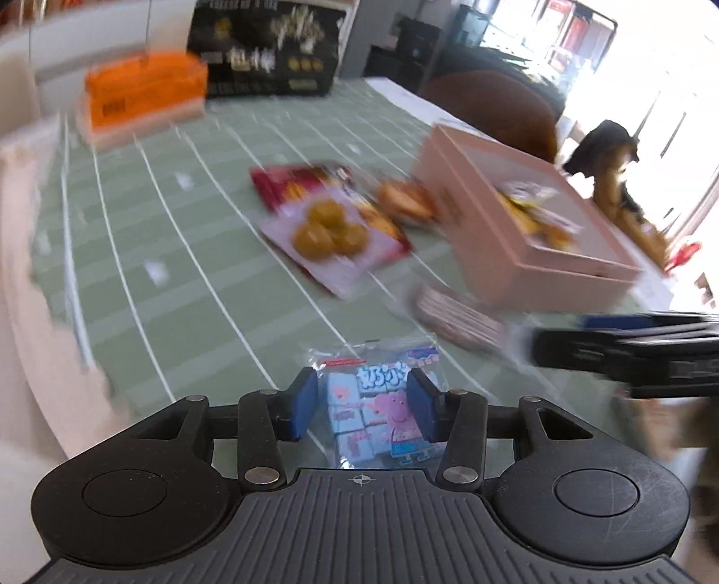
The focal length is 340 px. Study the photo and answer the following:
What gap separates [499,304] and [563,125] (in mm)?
2161

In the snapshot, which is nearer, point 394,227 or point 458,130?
point 394,227

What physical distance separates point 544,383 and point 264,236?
9.27 inches

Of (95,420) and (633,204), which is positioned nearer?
(95,420)

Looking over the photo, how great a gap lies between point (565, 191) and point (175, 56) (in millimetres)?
516

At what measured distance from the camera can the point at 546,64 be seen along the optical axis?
1567 millimetres

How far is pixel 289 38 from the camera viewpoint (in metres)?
0.38

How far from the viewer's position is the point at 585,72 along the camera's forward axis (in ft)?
4.43

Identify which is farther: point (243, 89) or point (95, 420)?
point (243, 89)

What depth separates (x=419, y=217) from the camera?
279mm

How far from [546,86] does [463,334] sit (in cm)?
218.4

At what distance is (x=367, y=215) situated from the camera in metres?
0.27

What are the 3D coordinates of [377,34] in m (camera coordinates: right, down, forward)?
(0.140, -2.186, 2.161)

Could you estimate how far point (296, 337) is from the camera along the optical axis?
7.54 inches

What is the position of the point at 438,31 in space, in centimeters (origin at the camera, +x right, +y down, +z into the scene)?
(54.3, -184.5, 173.9)

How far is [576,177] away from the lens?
1.70 meters

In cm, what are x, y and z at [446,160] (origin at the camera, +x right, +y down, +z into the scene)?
(8.2, -13.1, 29.5)

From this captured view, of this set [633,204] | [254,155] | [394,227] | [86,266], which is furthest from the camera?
[633,204]

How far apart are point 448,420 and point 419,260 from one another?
18.5 cm

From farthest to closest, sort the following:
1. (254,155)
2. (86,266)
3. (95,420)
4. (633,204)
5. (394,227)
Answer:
(633,204) > (254,155) > (394,227) > (86,266) > (95,420)

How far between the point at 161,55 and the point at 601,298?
0.56 metres

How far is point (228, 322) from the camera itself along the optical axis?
184mm

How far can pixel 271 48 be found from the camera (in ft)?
1.23
